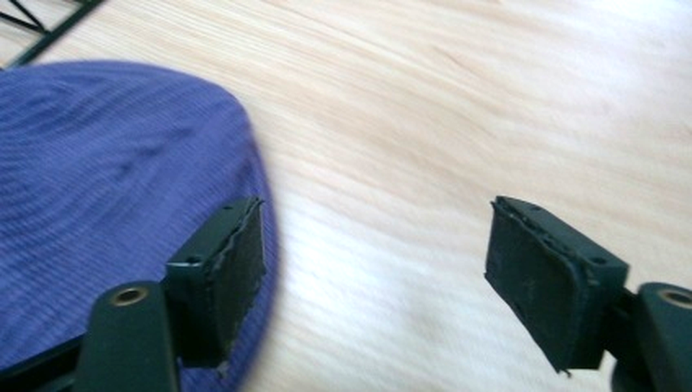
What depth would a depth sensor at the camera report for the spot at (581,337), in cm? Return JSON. {"answer_cm": 6.6}
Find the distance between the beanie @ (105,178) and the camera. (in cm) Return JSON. {"answer_cm": 16.0}
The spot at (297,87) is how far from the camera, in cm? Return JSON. {"answer_cm": 18.9}
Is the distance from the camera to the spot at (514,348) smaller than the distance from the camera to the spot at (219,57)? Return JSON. {"answer": true}
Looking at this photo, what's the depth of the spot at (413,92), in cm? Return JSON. {"answer_cm": 18.9}
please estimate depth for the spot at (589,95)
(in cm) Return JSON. {"answer_cm": 19.0}
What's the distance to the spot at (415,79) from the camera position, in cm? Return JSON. {"answer_cm": 19.2}
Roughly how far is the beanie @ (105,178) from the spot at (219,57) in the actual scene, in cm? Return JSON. {"answer_cm": 8.7}
